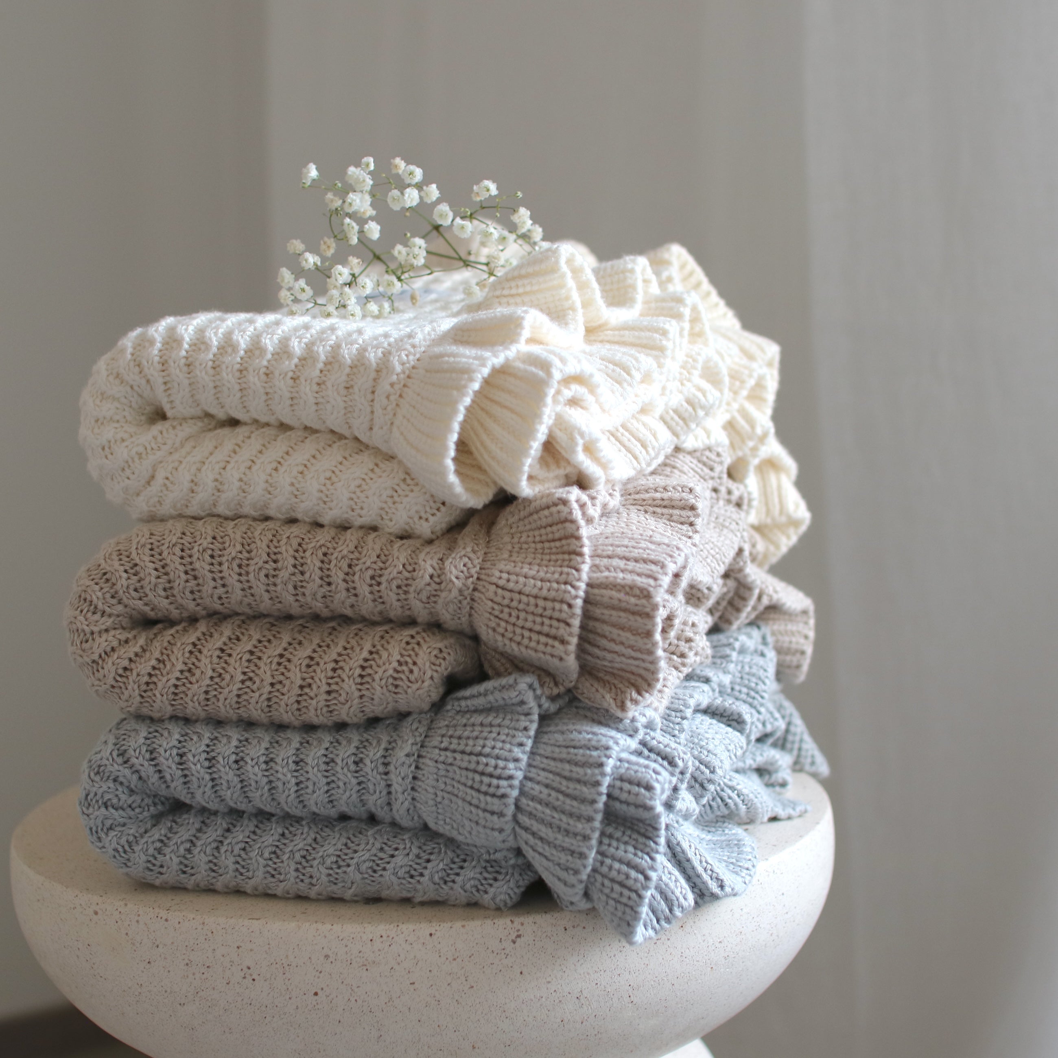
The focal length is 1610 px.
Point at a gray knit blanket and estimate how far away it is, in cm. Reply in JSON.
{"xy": [471, 799], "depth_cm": 63.0}
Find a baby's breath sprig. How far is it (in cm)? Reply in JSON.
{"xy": [408, 257], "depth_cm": 80.5}
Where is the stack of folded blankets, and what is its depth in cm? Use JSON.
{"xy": [448, 598], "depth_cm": 64.5}
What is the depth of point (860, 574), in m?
1.110
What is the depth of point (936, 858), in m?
1.076
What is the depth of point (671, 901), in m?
0.630
